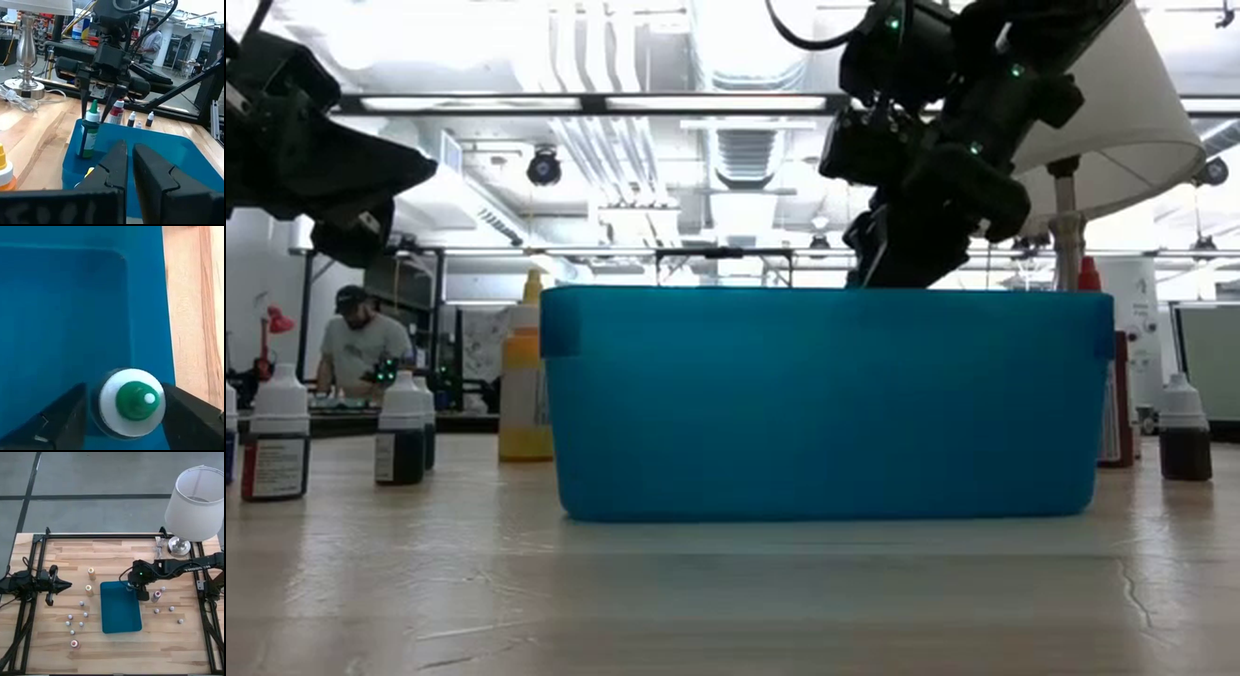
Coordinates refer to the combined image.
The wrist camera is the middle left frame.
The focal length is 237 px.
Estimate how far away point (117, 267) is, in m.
0.216
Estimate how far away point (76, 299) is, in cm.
20.5
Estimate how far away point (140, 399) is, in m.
0.085
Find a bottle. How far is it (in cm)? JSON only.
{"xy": [130, 402], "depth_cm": 8.7}
